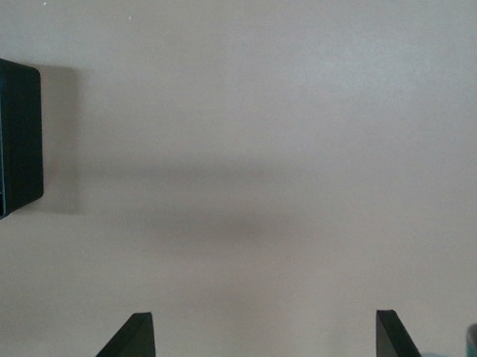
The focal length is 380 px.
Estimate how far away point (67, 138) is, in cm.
64.4
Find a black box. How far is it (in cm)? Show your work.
Pixel: (9, 130)
Edge pixels: (9, 61), (9, 213)
Size in the image = 213 - 61 = 152 px
True size ≈ 22.4 cm
Distance from the camera = focal length · true size / size in the image = 380 · 22.4 / 152 = 56.0 cm
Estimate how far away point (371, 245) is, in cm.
66.3
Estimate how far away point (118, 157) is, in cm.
64.8
